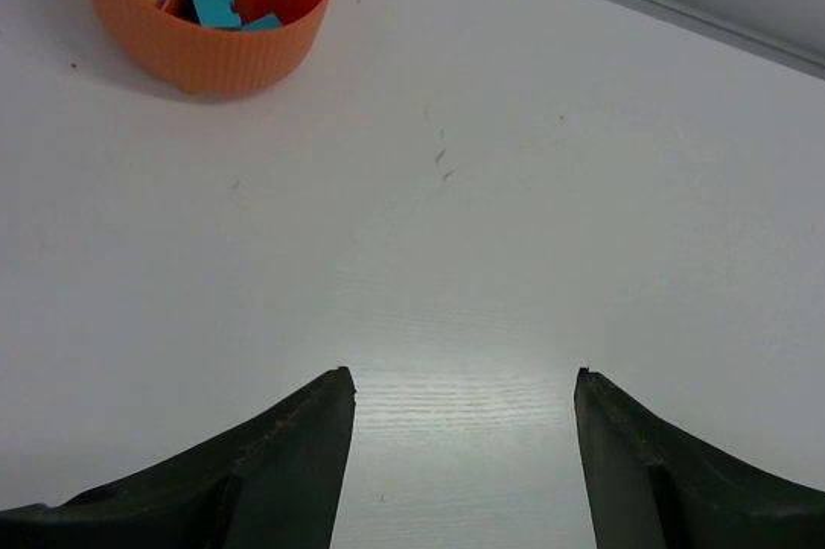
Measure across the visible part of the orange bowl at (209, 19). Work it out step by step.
True span ≈ 13.2 cm
Opposite edges: (101, 19), (321, 19)
Span in the image = 321 - 101 = 220 px
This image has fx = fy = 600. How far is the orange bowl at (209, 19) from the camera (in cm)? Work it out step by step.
Depth = focal length × true span / span in the image = 600 × 13.2 / 220 = 36.0 cm
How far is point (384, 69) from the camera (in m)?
0.490
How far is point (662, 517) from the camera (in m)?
0.078
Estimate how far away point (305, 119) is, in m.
0.452
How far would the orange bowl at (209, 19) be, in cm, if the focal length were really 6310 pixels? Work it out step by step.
Depth = focal length × true span / span in the image = 6310 × 13.2 / 220 = 378.6 cm
